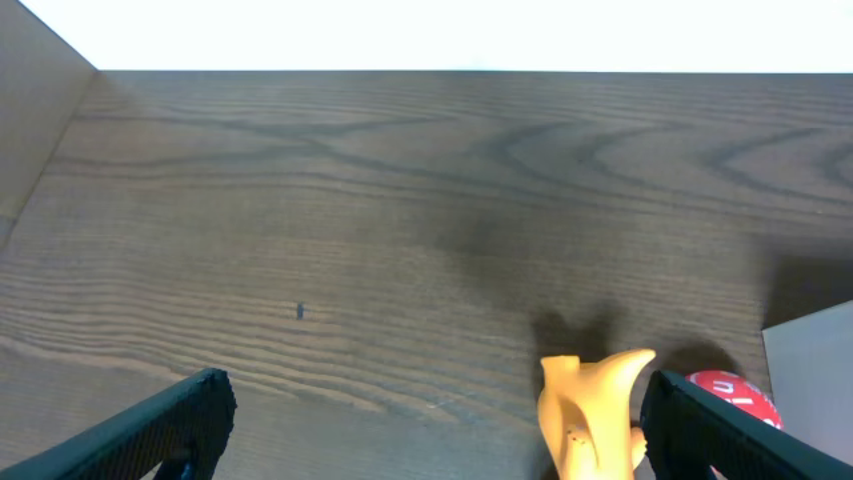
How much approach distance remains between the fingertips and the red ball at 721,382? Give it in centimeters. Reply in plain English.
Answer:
The approach depth from the fingertips to the red ball at 721,382 is about 13.6 centimeters.
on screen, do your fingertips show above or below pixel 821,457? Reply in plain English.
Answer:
In the image, the fingertips are above pixel 821,457.
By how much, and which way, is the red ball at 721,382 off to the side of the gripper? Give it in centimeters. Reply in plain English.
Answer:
The lateral move that lines the hand up with the red ball at 721,382 is 18.7 centimeters to the right.
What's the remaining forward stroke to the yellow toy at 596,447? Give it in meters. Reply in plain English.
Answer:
In the pointing direction, the distance still to close between the jaws and the yellow toy at 596,447 is 0.109 meters.
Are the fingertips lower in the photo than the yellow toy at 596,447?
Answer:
No.
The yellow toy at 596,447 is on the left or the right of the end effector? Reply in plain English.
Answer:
Compared with the jaws, the yellow toy at 596,447 is off to the right.
